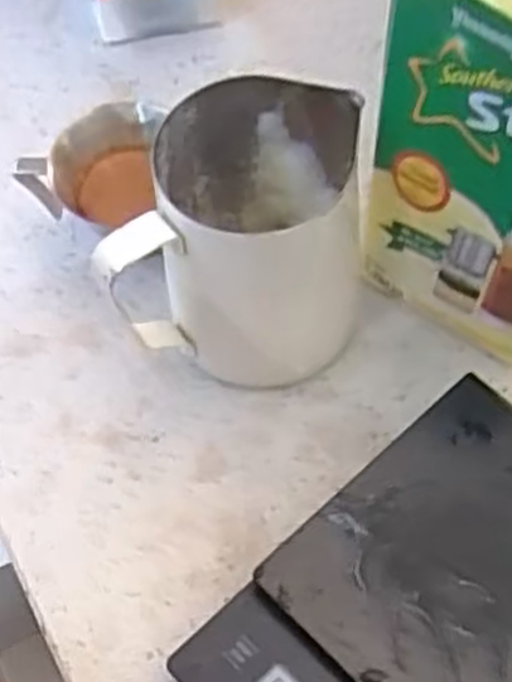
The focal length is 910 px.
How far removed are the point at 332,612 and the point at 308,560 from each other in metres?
0.024

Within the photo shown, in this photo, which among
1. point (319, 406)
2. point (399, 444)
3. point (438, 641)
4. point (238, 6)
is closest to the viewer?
point (438, 641)

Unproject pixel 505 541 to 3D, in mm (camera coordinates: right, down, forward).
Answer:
(104, 83, 370)

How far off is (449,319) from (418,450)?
80 millimetres

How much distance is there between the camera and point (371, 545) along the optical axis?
1.205 ft

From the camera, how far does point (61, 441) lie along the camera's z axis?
0.426m

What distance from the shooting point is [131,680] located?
0.367 meters

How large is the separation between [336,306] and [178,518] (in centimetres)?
11.9

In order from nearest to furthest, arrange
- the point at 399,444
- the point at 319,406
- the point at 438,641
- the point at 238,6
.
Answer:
1. the point at 438,641
2. the point at 399,444
3. the point at 319,406
4. the point at 238,6

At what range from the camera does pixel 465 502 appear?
0.379 meters

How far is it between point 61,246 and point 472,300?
0.211 meters

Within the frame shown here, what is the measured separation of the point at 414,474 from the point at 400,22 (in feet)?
0.573

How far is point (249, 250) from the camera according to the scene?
0.355m

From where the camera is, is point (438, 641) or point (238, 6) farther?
point (238, 6)

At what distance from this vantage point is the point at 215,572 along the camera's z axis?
393mm

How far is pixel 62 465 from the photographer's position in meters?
0.421

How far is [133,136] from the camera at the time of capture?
481 mm

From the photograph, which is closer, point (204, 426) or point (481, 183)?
point (481, 183)

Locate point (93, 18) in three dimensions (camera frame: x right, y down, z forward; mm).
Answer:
(-91, -177, 542)

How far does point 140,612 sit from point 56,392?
4.66 inches

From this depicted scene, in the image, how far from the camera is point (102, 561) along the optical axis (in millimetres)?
396

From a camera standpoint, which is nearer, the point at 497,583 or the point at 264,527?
the point at 497,583

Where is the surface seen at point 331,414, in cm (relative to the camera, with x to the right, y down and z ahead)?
(3.6, 3.5, 43.2)
